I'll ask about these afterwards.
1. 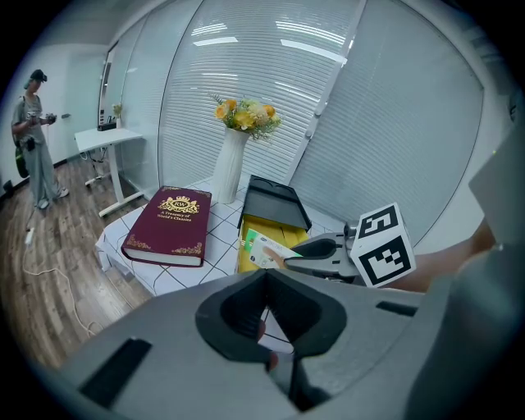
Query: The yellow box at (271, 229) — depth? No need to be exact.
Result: About 15 inches
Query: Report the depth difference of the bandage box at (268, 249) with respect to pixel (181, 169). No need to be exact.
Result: About -24 inches
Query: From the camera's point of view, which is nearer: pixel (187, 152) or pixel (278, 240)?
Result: Pixel (278, 240)
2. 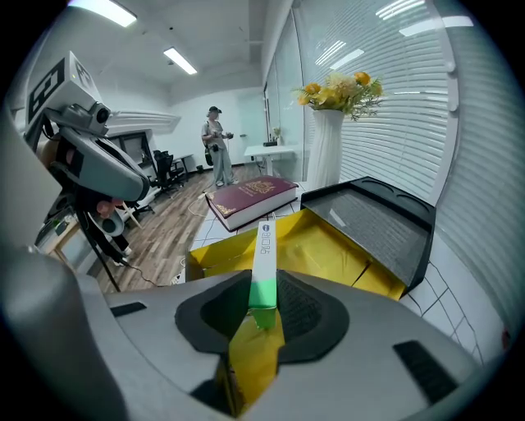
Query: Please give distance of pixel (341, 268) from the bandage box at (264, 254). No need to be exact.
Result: About 5 inches
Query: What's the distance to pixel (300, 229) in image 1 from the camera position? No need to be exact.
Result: About 15 inches
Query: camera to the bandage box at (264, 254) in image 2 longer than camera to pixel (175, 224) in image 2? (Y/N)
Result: N
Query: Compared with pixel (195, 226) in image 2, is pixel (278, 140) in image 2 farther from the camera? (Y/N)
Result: Y
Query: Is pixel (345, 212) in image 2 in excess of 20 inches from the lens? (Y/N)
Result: N
